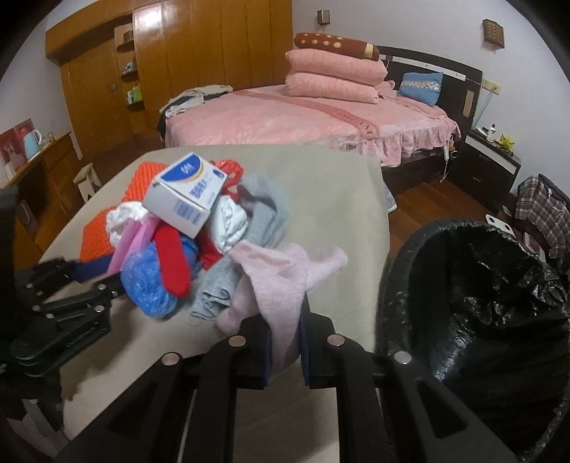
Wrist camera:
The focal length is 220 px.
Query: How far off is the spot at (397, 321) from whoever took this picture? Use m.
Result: 0.143 metres
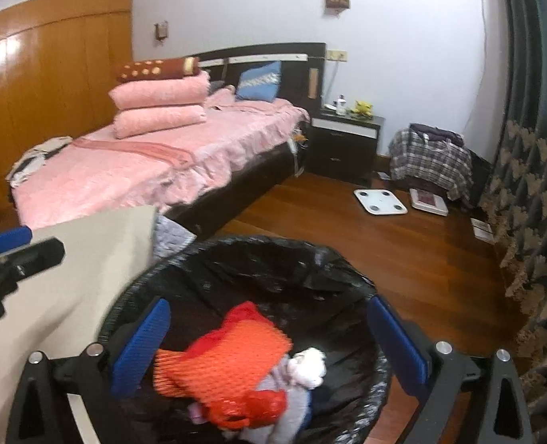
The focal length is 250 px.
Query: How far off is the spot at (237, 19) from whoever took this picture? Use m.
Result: 1.764 metres
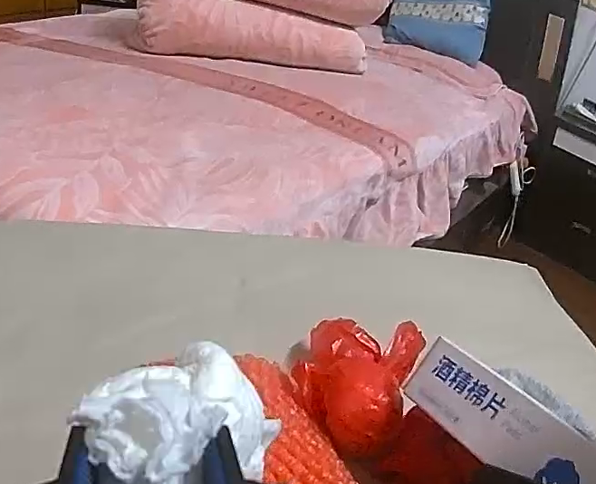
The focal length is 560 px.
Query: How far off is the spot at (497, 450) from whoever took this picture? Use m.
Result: 0.189 metres
